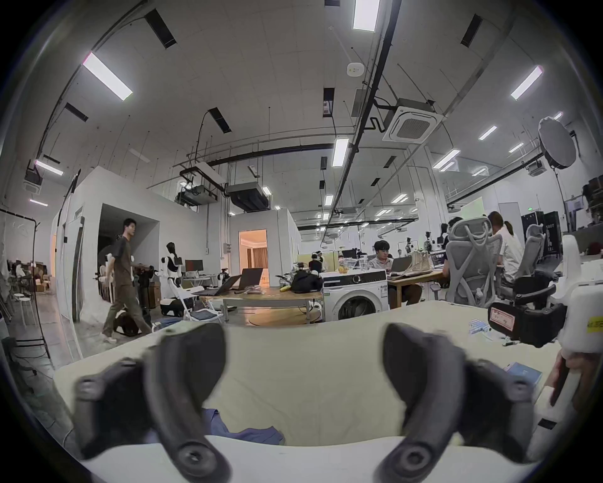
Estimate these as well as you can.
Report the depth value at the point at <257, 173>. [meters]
approximately 7.584 meters
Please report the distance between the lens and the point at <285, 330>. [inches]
approximately 40.5 inches
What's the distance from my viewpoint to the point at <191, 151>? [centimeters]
approximately 528.3 centimeters
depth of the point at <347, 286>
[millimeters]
approximately 1473 millimeters
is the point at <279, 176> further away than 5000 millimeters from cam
yes
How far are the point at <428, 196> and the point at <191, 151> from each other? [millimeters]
approximately 9147 millimeters
